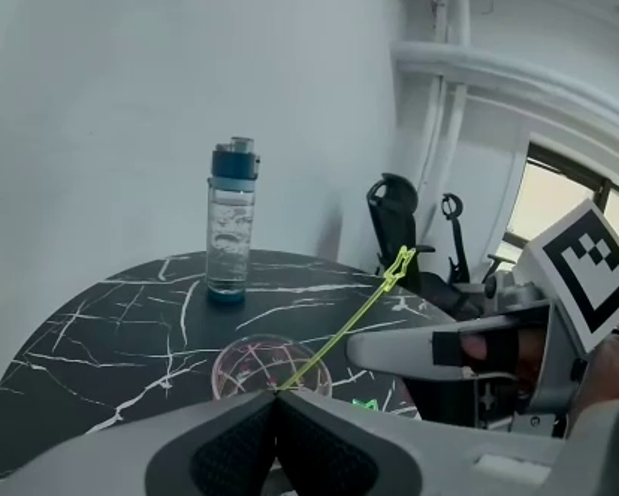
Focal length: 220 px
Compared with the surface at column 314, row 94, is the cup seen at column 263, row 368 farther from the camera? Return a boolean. false
